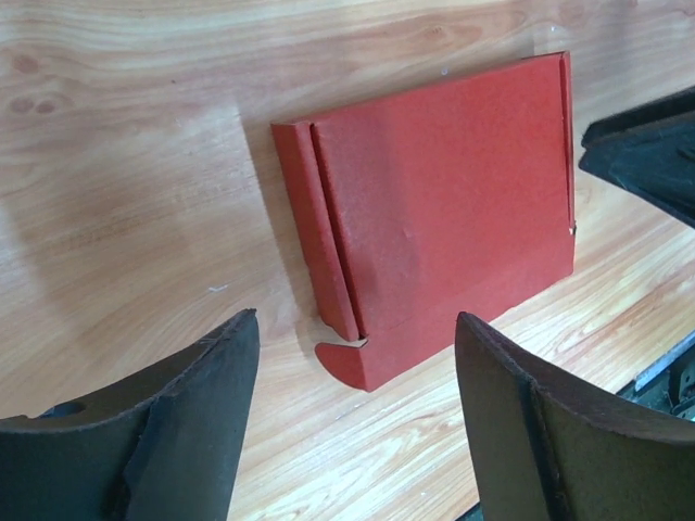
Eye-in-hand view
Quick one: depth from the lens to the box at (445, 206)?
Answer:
18 cm.
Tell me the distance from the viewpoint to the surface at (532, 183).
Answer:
20 cm.
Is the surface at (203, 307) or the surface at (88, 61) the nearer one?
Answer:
The surface at (88, 61).
